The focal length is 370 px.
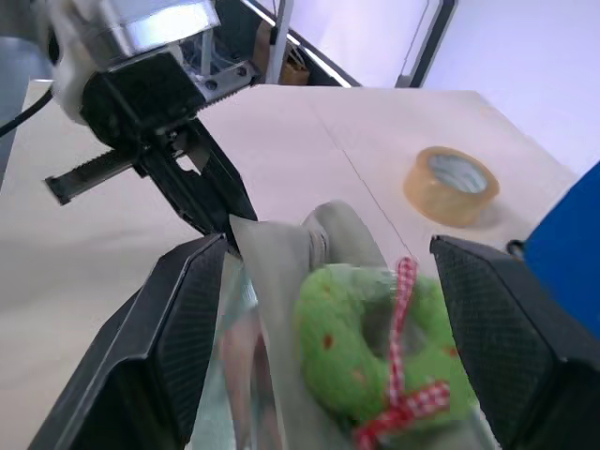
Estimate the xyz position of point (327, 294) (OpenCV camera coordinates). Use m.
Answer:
(0.011, 0.024, 0.129)

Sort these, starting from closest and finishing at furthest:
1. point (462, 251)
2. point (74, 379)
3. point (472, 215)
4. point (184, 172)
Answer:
point (74, 379), point (462, 251), point (184, 172), point (472, 215)

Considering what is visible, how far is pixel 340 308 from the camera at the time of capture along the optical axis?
0.13 metres

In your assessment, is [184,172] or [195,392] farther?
[184,172]

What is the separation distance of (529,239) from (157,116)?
15.44 inches

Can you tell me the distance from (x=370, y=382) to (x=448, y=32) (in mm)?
1226

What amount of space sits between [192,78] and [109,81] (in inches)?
1.66

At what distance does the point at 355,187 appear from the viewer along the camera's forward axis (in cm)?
46.3

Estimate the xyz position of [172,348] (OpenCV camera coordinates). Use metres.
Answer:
(-0.021, 0.021, 0.064)

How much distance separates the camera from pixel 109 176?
0.578ft

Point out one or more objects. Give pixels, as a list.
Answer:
- keychain (370, 351)

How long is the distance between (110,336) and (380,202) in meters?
0.42

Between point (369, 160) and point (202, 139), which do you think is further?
point (369, 160)

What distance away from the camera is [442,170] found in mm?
490

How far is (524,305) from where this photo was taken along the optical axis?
6.4 cm

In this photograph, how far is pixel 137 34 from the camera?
13.7 centimetres

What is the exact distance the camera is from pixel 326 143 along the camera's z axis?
516 mm

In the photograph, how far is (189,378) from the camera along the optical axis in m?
0.07
